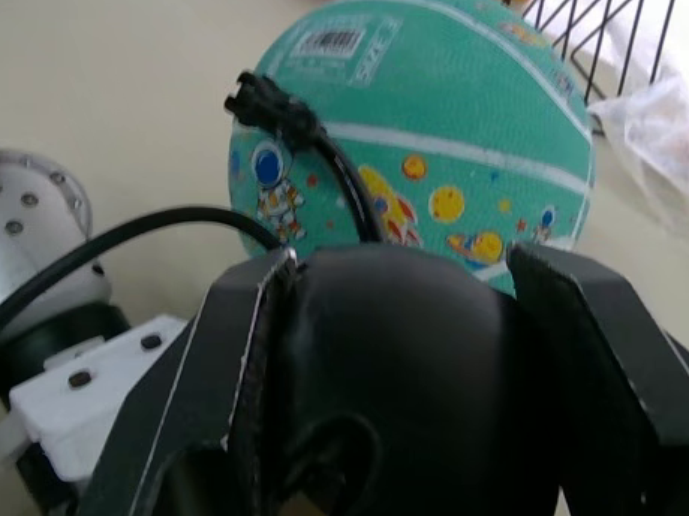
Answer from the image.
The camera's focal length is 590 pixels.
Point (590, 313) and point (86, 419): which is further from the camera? point (86, 419)
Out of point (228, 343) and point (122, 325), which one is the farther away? point (122, 325)
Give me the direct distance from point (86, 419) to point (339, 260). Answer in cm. 9.5
